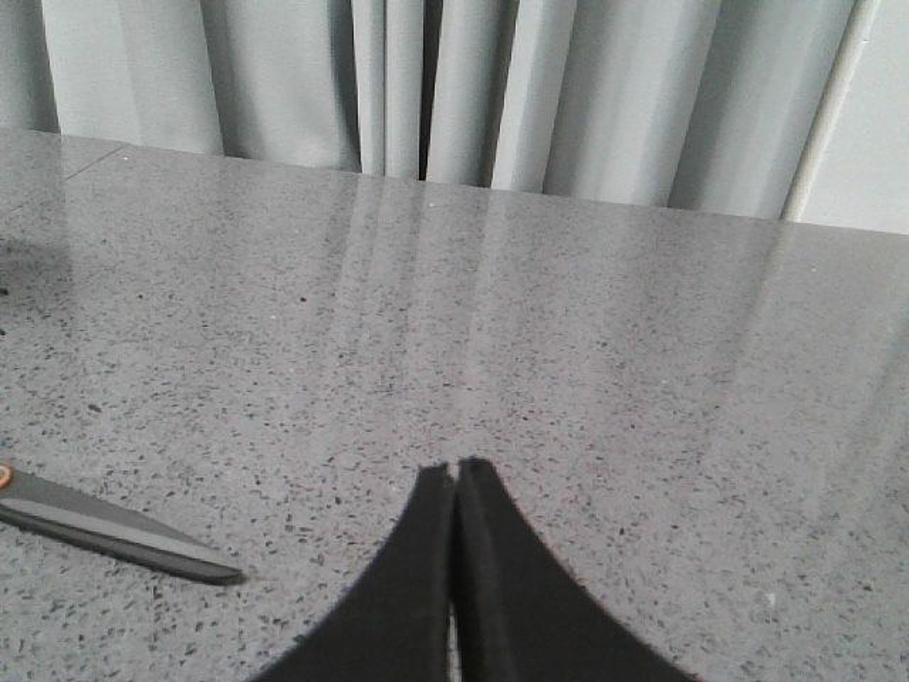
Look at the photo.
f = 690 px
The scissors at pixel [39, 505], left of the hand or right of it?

I'm going with left.

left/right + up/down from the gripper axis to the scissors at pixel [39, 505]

You'd move 0.120 metres left and 0.048 metres down.

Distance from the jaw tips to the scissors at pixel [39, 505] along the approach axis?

Something like 0.074 metres.

